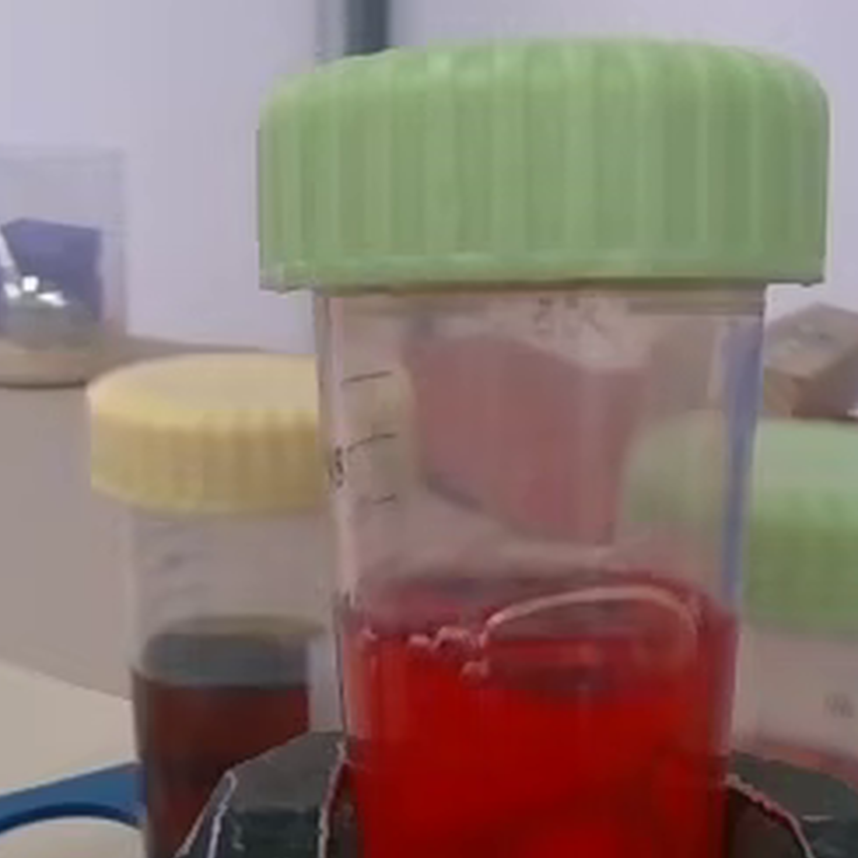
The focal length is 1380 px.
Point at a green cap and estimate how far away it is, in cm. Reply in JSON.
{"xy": [541, 159], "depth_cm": 6.9}
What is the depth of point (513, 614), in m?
0.079
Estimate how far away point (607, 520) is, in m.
0.077
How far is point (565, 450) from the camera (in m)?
0.076
